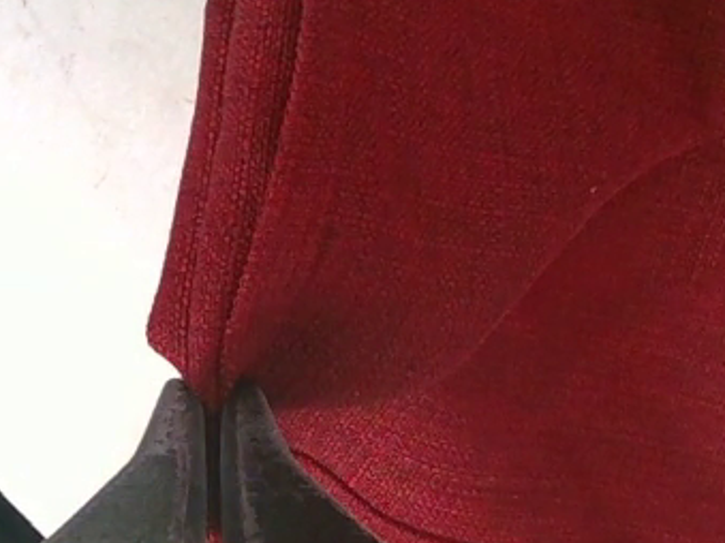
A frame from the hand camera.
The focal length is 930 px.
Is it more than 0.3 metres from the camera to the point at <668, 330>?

Nope

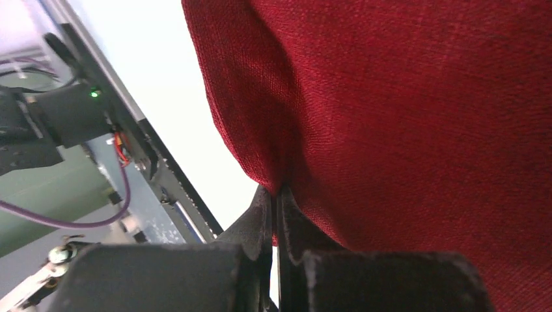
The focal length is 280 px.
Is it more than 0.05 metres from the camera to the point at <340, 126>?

Yep

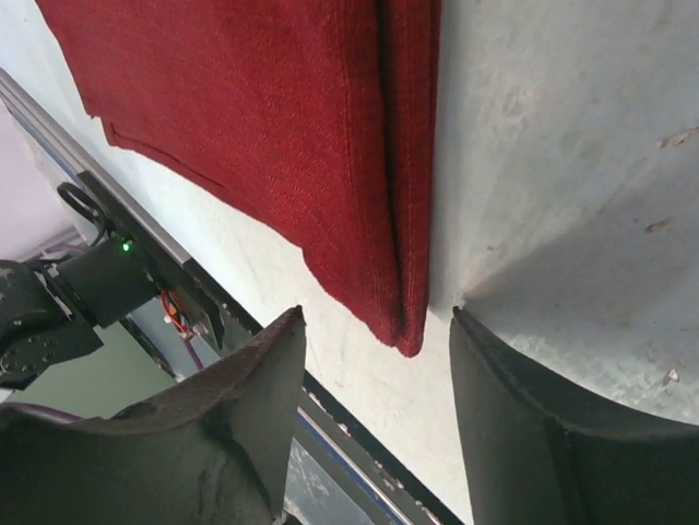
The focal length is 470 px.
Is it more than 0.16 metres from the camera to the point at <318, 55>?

Nope

